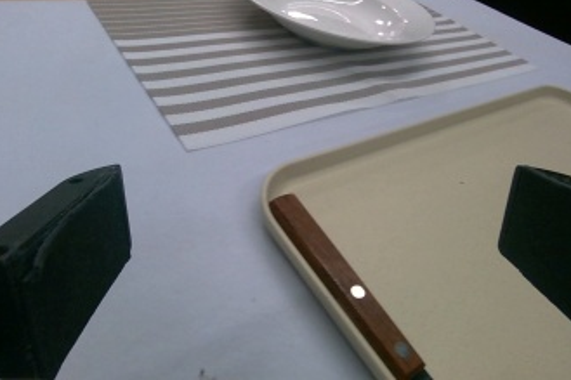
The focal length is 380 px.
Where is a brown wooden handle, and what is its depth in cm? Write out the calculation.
Pixel: (356, 301)
Opposite edges: (334, 295), (357, 277)
Size in pixels = sqrt((357 - 334)^2 + (295 - 277)^2) = 29 px
Real size ≈ 1.3 cm
Distance from the camera = focal length * real size / size in pixels = 380 * 1.3 / 29 = 17.0 cm
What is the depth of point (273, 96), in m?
0.293
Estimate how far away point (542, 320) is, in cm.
18.5
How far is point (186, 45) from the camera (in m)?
0.327
